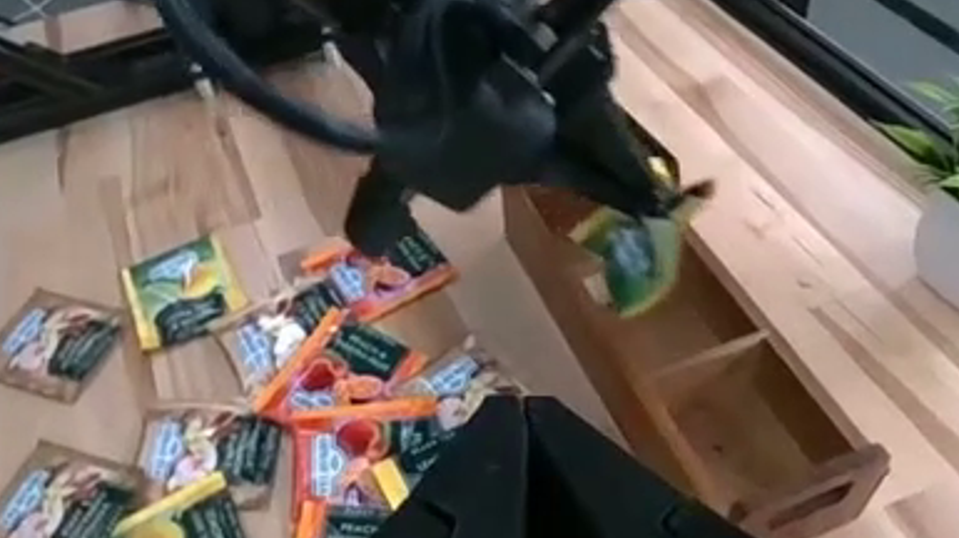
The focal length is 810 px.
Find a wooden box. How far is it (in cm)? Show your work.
Pixel: (726, 424)
Endpoints: (613, 414), (735, 304)
Size in the image = sqrt((735 - 613)**2 + (414 - 304)**2) = 164 px
Actual size ~ 8.3 cm
Depth = focal length * actual size / size in the image = 810 * 8.3 / 164 = 41.0 cm
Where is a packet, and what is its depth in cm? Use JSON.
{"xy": [46, 357], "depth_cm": 47.3}
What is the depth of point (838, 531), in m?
0.37
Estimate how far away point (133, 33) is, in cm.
71.4
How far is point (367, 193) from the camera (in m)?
0.33
